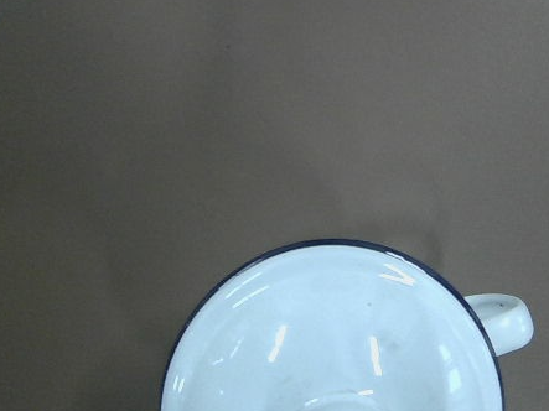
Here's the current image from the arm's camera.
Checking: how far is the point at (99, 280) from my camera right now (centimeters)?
28.5 cm.
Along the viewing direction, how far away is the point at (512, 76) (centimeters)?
28.4 cm.
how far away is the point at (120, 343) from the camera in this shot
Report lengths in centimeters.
28.5 cm.
